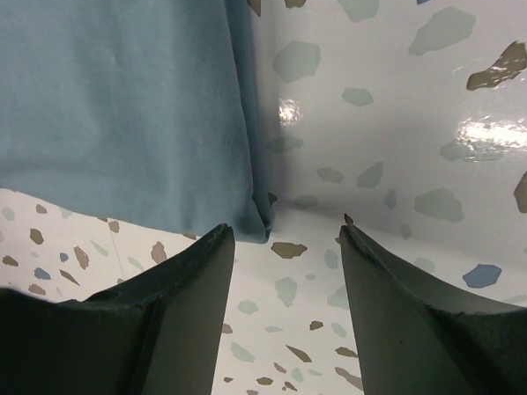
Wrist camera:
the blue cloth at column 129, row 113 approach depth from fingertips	1.7in.
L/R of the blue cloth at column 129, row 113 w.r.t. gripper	Left.
